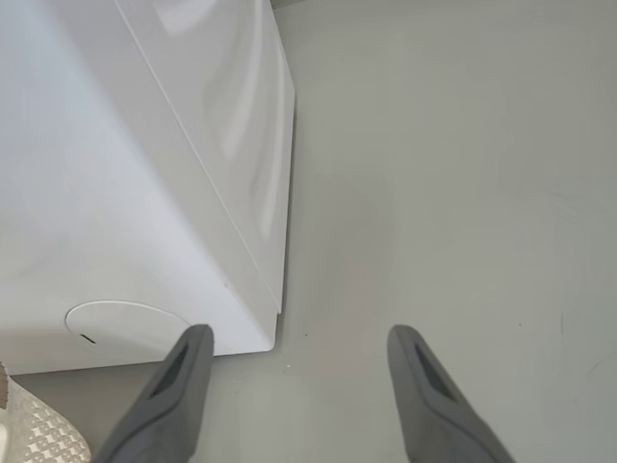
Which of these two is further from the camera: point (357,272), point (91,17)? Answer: Point (357,272)
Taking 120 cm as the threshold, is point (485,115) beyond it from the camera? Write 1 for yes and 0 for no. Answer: 0
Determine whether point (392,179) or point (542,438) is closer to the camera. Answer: Point (542,438)
